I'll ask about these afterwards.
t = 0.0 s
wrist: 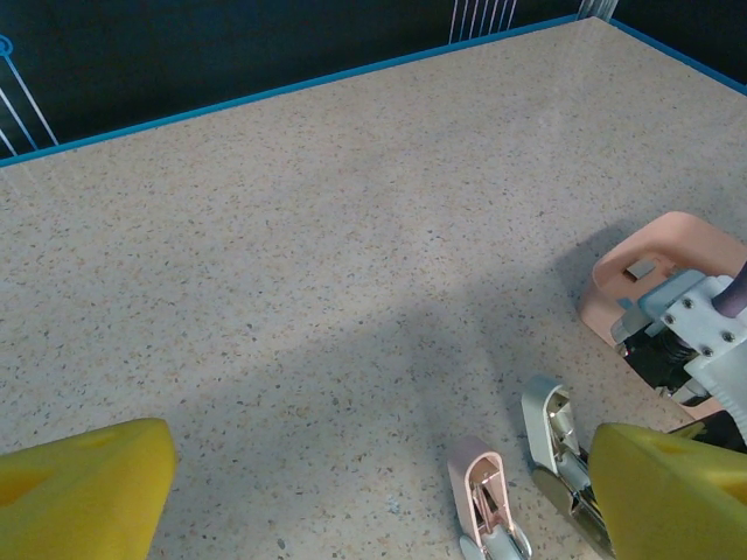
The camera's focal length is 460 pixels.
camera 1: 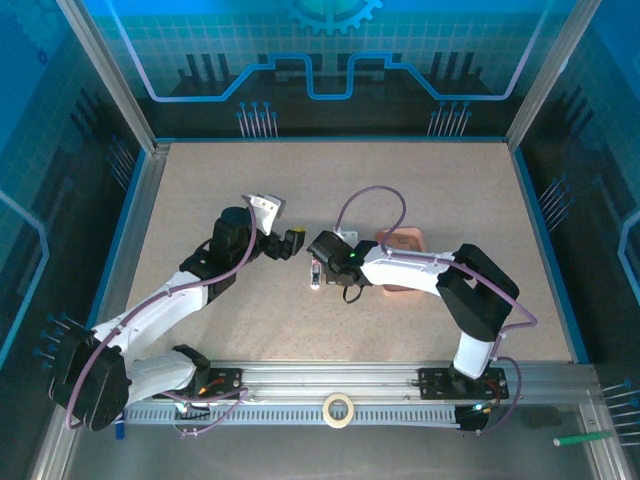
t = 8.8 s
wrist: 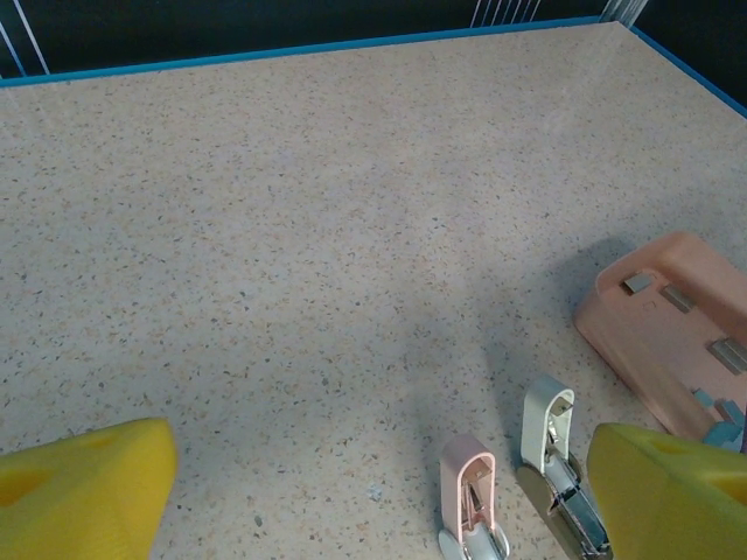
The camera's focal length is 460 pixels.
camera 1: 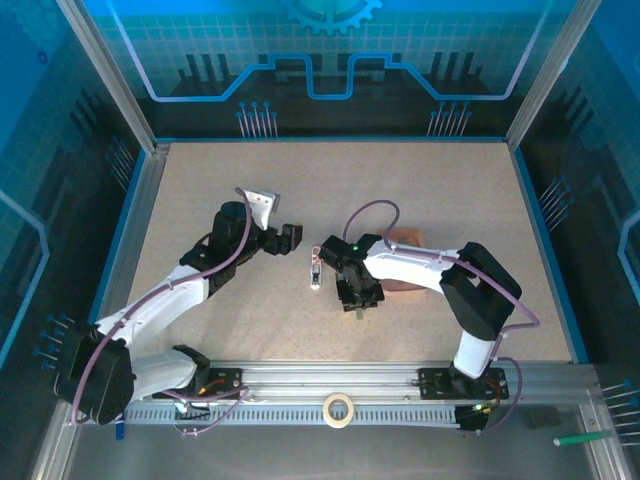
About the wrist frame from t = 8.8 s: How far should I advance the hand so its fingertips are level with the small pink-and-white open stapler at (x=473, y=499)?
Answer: 85 mm.
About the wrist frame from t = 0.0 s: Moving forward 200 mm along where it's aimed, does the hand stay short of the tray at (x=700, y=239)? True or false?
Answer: True.
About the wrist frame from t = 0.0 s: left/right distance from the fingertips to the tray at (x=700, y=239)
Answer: 255 mm to the right.
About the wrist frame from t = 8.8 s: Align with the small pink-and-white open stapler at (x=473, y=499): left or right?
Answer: Right.
